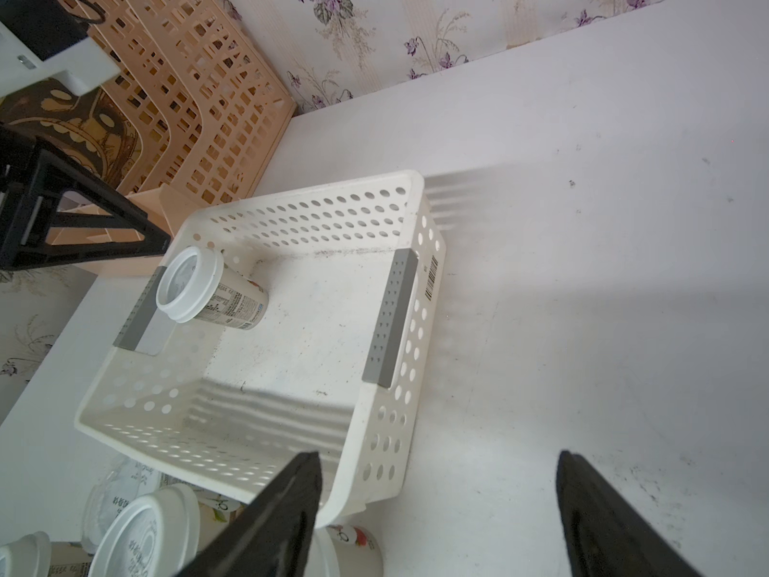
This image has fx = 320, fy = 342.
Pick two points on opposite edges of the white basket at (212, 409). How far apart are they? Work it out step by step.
Real size ≈ 22.3 cm
Edge pixels: (224, 494), (326, 185)
Size in pixels = √((326 − 224)² + (494 − 185)²) = 325 px
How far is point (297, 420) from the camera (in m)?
0.283
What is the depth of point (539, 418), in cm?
21.2
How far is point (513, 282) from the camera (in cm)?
26.1
